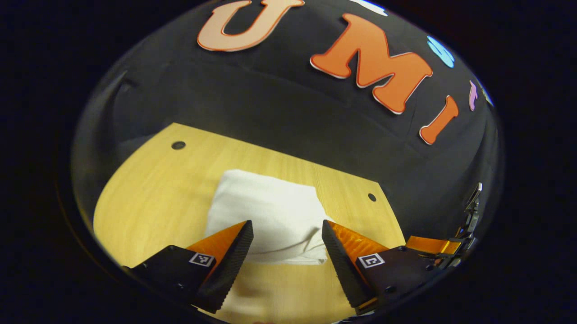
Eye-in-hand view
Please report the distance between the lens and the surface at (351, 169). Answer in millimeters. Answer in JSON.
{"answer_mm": 654}
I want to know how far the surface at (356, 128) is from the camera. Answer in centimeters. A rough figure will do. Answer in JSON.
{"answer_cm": 47}
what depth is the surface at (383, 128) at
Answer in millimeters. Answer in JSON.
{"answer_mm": 443}
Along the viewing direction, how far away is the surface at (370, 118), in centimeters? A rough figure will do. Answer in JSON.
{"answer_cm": 42}
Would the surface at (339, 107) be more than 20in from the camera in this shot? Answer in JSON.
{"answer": false}
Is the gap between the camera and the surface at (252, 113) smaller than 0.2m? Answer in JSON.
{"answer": false}
